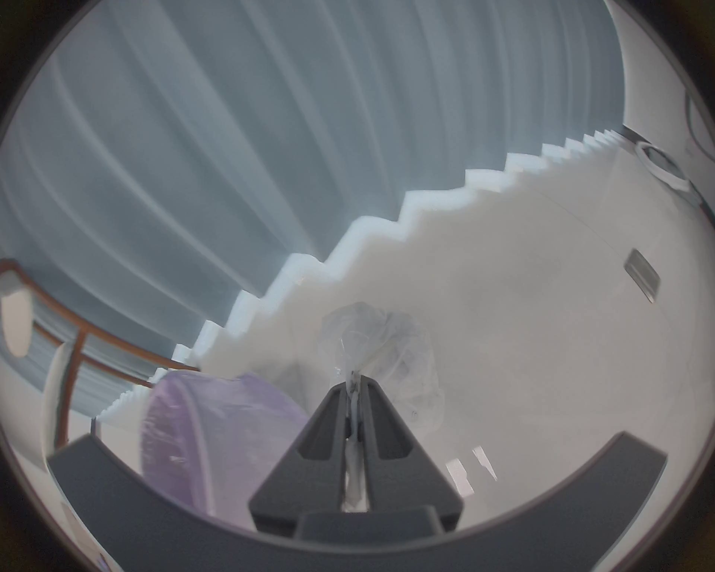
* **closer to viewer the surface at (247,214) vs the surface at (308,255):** The surface at (247,214).
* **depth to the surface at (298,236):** 434 millimeters.
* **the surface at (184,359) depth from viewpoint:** 551 millimeters.
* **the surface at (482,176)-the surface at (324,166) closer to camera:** The surface at (324,166).
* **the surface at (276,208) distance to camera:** 368 millimeters.
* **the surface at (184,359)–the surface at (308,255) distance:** 633 millimeters.
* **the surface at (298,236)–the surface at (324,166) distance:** 166 millimeters.
